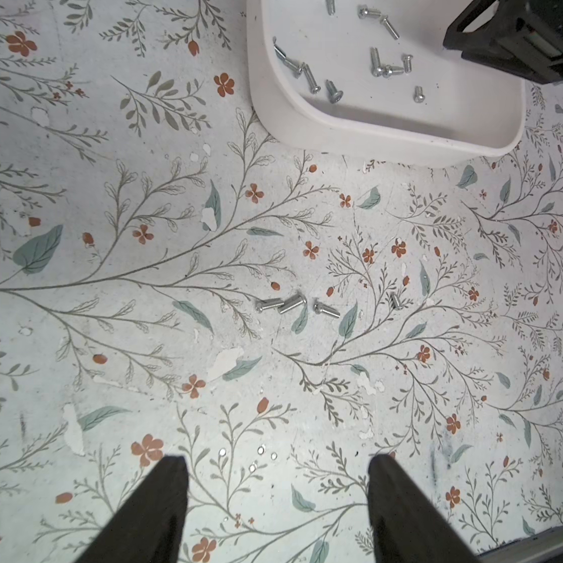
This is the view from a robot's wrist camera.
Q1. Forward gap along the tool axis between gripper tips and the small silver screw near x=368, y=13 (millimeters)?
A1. I'd say 306 mm.

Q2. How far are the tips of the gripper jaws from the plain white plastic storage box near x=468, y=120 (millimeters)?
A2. I estimate 363 mm.

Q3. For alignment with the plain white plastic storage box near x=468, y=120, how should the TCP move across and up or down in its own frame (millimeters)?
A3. Move the gripper 184 mm to the right and 72 mm up.

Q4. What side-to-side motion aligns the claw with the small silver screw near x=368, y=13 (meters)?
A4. Looks like 0.076 m to the right.

